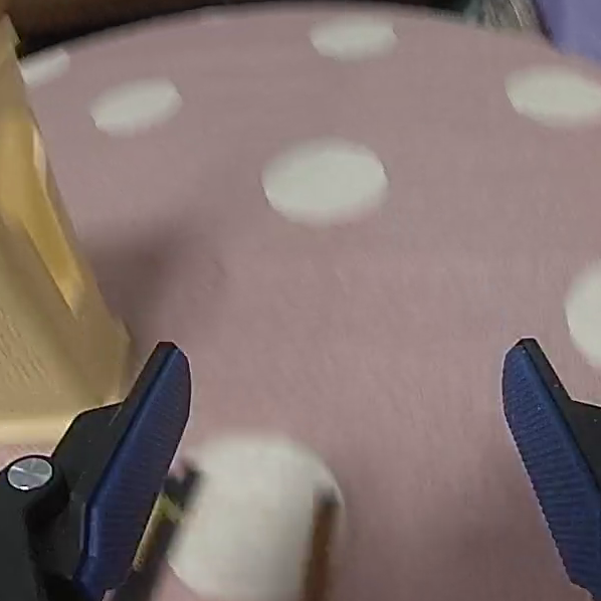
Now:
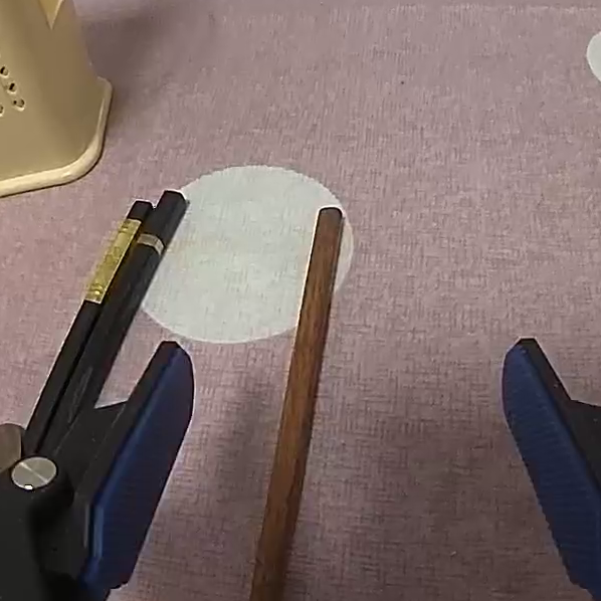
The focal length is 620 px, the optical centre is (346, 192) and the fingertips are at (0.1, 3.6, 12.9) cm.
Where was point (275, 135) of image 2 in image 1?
[279, 403]
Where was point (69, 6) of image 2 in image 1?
[83, 266]
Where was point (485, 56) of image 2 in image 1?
[473, 316]
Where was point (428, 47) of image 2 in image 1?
[420, 307]
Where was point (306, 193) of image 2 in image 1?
[306, 469]
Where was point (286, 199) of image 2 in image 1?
[290, 473]
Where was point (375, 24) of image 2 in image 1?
[371, 277]
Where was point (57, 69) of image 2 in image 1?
[76, 340]
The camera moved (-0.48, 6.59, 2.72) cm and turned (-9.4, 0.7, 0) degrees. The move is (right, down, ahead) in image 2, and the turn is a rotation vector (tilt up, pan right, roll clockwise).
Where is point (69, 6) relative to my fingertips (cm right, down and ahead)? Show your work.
In image 1: (83, 266)
Lens distortion: too large to triangulate
Estimated depth ≈ 21.4 cm
Right of the camera ≈ -10.7 cm
Down from the camera ≈ -7.2 cm
From the fingertips = (right, down, depth) − fingertips = (-10.7, -7.2, 21.4) − (0.1, 3.6, 12.9) = (-10.8, -10.8, 8.5) cm
Between the fingers? no
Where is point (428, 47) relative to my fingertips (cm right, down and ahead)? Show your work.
In image 1: (420, 307)
Lens distortion: small
Without the rotation = (420, 307) rotated by (9.4, -0.7, 0) degrees = (411, 204)
Shift in y = 204 − 47 = 157 px
Pixels from centre = 204 − 192 = 12 px
Depth = (focal length × move down − pixels from centre × move ahead) / shift = (620 × 6.59 − 12 × 2.72) / 157 = (4085.8 − 32.64) / 157 = 4053.16 / 157 = 25.8 cm
Right of the camera ≈ 3.5 cm
Down from the camera ≈ -6.2 cm
From the fingertips = (right, down, depth) − fingertips = (3.5, -6.2, 25.8) − (0.1, 3.6, 12.9) = (3.4, -9.8, 12.9) cm
Between the fingers? no
